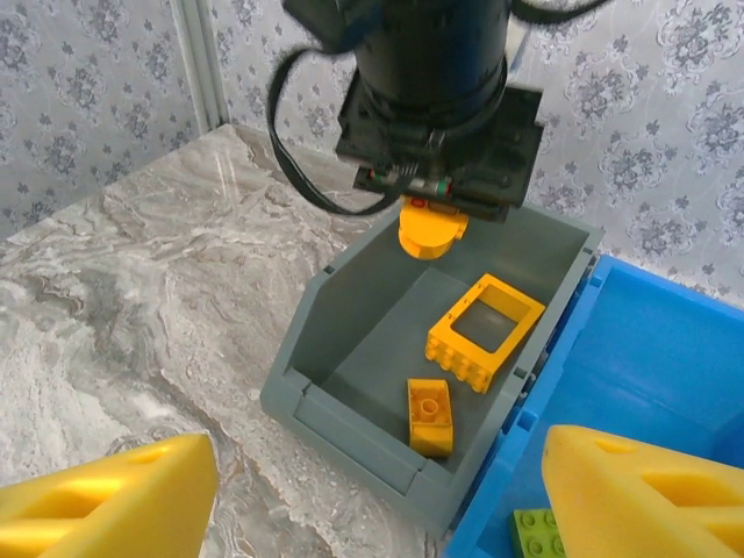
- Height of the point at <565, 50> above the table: 19.3 centimetres.
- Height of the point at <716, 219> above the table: 7.3 centimetres.
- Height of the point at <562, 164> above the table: 8.1 centimetres.
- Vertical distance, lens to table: 33.6 centimetres.
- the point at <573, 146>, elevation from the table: 10.4 centimetres.
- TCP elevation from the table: 24.5 centimetres.
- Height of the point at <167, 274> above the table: 0.0 centimetres.
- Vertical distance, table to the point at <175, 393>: 0.0 centimetres.
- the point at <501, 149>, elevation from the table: 22.9 centimetres.
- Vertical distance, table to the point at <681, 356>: 6.3 centimetres.
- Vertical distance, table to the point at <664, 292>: 10.9 centimetres.
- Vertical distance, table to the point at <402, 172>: 21.6 centimetres.
